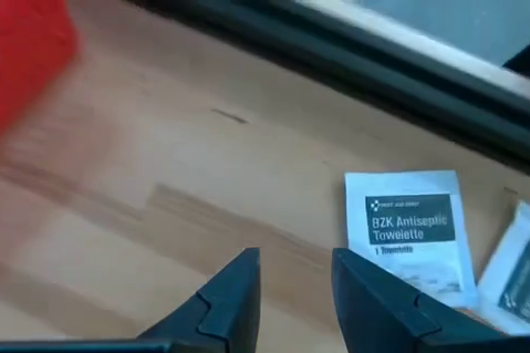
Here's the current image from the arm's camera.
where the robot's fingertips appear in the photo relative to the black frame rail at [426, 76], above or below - below
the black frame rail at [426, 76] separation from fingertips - 9.4 cm
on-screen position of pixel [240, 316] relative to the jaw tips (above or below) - below
